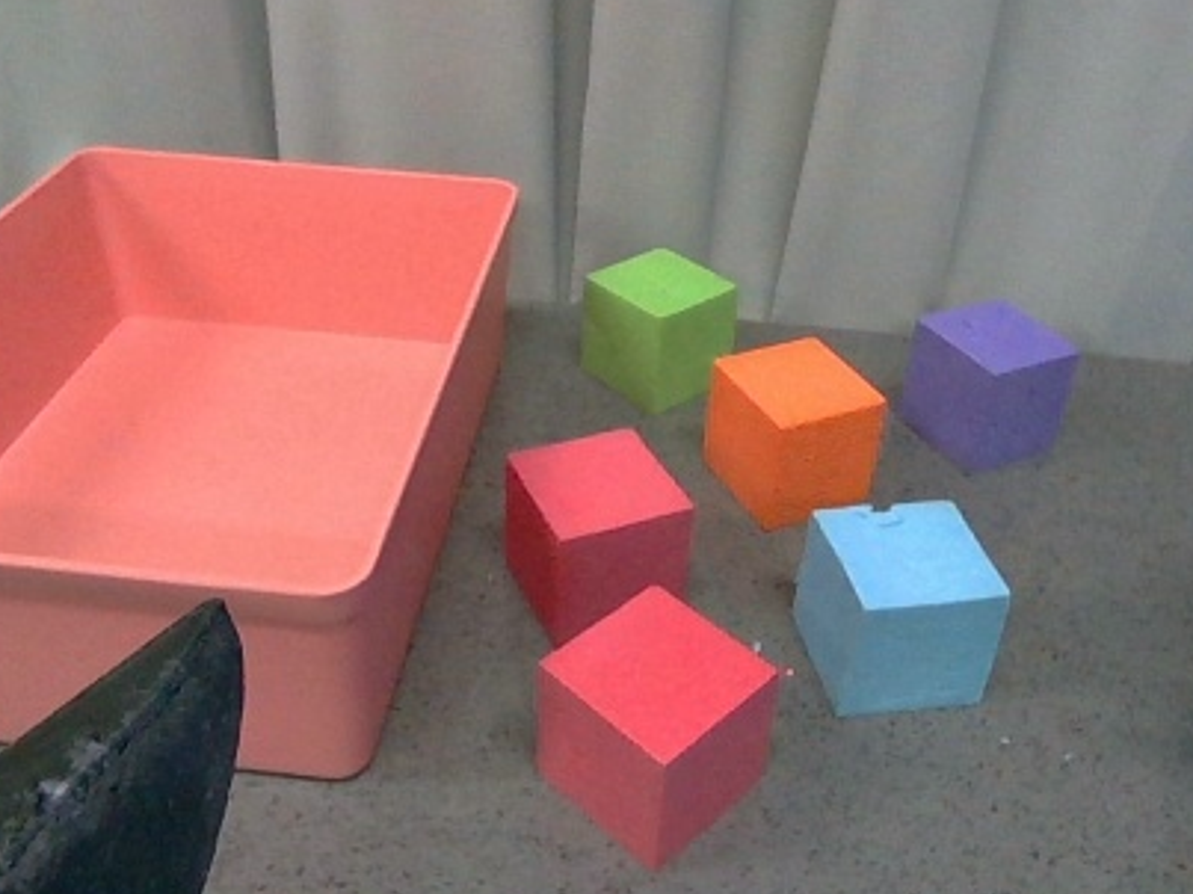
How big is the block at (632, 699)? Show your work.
Real size ≈ 8.3 cm
Opposite edges: (567, 642), (741, 794)
Size in pixels = √((741 − 567)² + (794 − 642)²) = 231 px
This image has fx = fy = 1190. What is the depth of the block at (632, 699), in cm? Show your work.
Depth = focal length × real size ÷ size in pixels = 1190 × 8.3 ÷ 231 = 42.8 cm
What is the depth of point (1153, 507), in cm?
59.5
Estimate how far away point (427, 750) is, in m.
0.44
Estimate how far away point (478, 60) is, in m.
0.67
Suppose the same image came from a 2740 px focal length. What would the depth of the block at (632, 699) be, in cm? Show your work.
Depth = focal length × real size ÷ size in pixels = 2740 × 8.3 ÷ 231 = 98.5 cm
